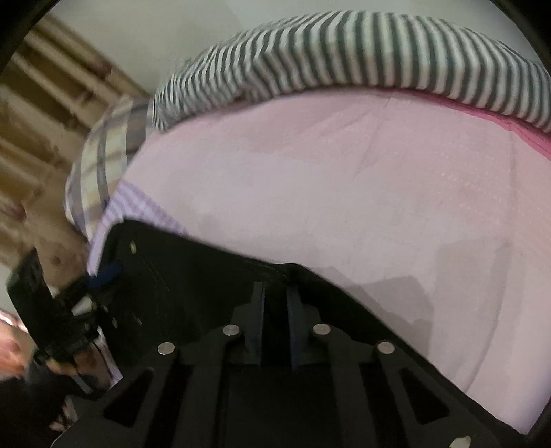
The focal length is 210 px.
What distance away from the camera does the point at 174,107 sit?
1.016ft

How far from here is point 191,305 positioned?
0.480ft

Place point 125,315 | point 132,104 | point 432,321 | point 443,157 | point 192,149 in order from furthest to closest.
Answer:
point 132,104 > point 192,149 > point 125,315 > point 443,157 > point 432,321

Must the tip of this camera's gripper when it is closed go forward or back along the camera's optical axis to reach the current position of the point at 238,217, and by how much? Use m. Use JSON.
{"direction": "forward", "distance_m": 0.061}

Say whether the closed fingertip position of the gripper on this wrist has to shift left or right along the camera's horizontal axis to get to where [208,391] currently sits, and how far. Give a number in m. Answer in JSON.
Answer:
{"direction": "left", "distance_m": 0.021}

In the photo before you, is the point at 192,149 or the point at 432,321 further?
the point at 192,149

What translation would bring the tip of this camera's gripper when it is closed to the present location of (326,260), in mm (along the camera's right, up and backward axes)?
(33, 17, -9)

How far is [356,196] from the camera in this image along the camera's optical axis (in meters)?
0.145

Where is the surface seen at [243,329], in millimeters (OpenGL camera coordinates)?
(-13, -41, -81)

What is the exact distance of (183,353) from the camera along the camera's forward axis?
2.63 inches

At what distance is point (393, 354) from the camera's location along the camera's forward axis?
6.0 centimetres

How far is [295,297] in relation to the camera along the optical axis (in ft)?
0.343

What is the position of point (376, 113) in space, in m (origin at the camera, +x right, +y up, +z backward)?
(0.097, 0.114, -0.163)

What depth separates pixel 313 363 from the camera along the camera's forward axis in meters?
0.064

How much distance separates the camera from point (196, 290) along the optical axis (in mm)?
150

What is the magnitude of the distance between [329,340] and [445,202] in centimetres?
12.3

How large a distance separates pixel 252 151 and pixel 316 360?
20.8 centimetres

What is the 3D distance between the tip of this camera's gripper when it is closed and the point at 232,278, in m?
0.035

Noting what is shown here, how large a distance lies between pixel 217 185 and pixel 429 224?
0.205 metres

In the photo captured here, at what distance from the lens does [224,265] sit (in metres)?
0.152

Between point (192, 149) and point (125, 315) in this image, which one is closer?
point (125, 315)

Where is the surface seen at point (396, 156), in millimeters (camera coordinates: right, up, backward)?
(96, 60, -140)

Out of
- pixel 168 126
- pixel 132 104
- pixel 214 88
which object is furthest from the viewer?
pixel 132 104

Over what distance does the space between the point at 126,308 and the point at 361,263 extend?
23.9 cm

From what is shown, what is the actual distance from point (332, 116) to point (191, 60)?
0.290 m

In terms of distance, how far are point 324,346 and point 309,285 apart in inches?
2.22
